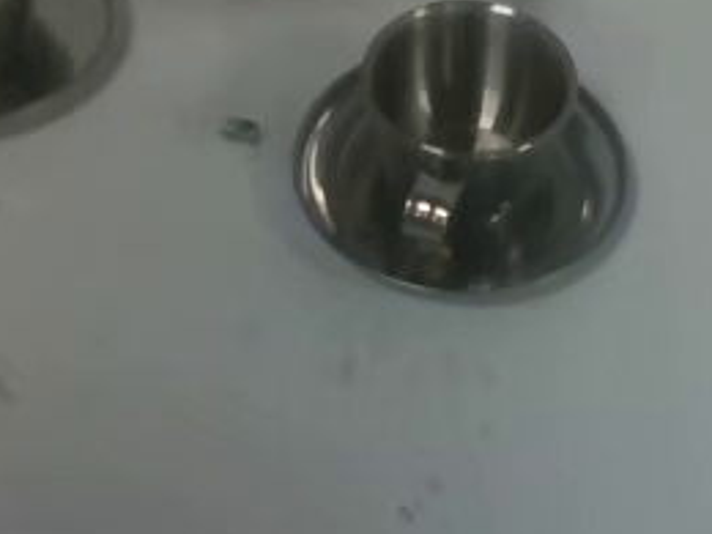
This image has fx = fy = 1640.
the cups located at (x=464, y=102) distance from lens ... 46.5 centimeters
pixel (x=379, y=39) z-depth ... 45.1 centimeters
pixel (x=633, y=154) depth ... 48.3 centimeters
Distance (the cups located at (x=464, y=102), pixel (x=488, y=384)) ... 8.5 centimeters
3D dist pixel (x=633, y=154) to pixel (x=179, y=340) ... 14.5 centimeters
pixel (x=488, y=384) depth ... 43.1 centimeters
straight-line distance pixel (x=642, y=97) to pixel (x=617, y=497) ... 14.2 centimeters
